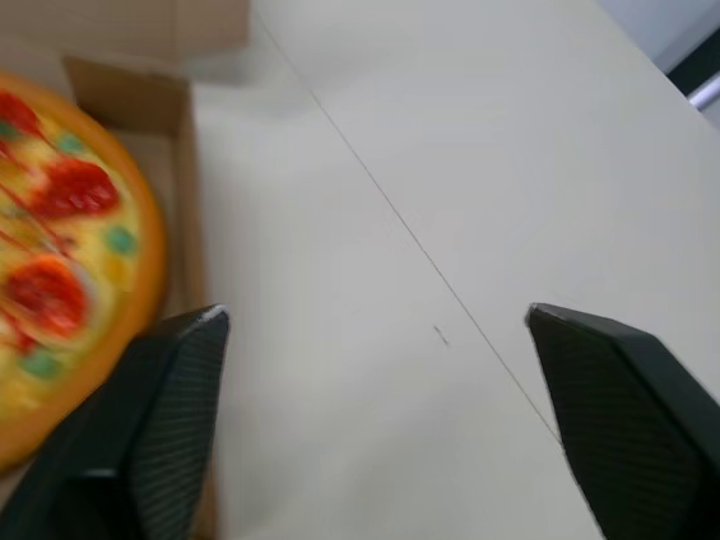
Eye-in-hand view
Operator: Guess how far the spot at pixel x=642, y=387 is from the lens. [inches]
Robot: 2.6 in.
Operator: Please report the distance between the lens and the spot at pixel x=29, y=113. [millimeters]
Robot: 192 mm.
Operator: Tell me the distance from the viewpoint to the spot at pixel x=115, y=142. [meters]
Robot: 0.203 m.
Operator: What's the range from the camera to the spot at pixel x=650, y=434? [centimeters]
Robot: 6.5 cm.
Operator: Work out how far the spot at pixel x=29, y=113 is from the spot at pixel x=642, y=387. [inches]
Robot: 8.8 in.
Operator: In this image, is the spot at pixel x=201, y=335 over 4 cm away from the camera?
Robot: Yes.
